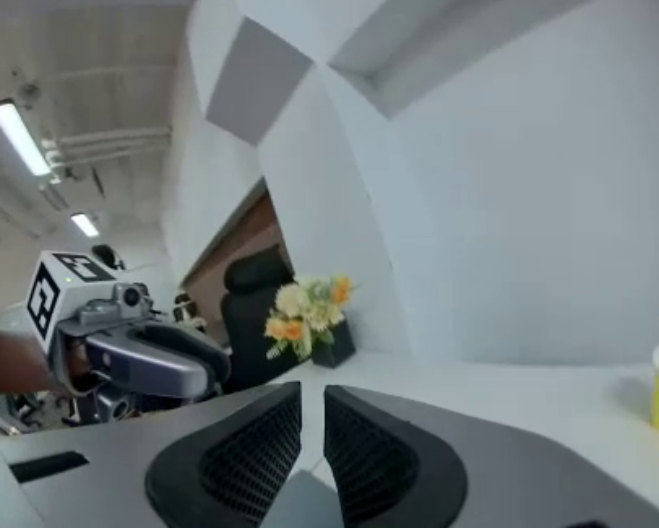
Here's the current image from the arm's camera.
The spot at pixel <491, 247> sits 0.493m from the camera.
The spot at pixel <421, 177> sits 0.569m from the camera.
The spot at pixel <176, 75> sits 1.536m from the camera.
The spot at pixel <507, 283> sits 0.482m from the camera.
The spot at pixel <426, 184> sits 0.565m from the camera.
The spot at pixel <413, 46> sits 0.458m from the camera.
